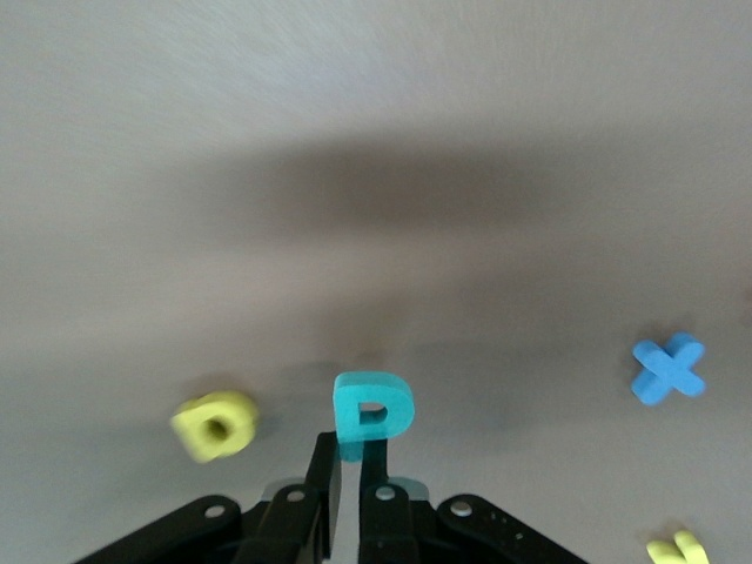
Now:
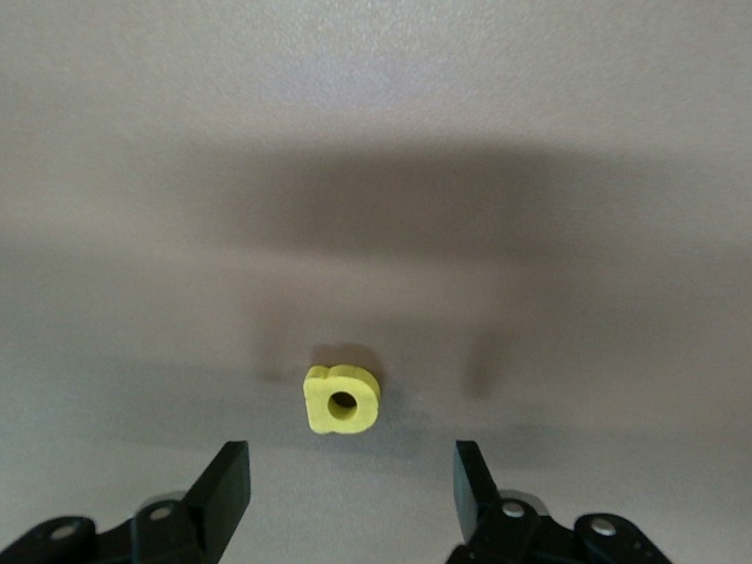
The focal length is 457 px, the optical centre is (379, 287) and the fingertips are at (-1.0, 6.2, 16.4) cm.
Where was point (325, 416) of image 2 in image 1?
[203, 445]
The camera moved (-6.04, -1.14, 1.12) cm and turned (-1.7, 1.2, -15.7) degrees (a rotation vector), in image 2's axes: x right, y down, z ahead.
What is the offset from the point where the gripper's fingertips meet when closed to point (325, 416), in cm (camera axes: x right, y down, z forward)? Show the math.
In image 1: (203, 445)
Lens distortion: small
Corrected for the turn = (203, 445) rotated by (1.7, -1.2, 15.7) degrees = (159, 377)
Disparity in x = 159 - 325 = -166 px
Pixels from centre = 159 - 379 = -220 px
Depth = (focal length · move right - pixels from centre · move ahead) / disparity = (457 · (-6.04) - (-220) · 1.12) / (-166) = (-2760.28 - (-246.4)) / (-166) = -2513.88 / (-166) = 15.1 cm
Right of the camera = (x - centre x) · depth / focal length = (325 - 379) · 15.1 / 457 = -1.8 cm
Down from the camera = (y - centre y) · depth / focal length = (416 - 287) · 15.1 / 457 = 4.3 cm
From the fingertips = (right, down, depth) - fingertips = (-1.8, 4.3, 15.1) - (-1.0, 6.2, 16.4) = (-0.8, -1.9, -1.3) cm
Between the fingers? no
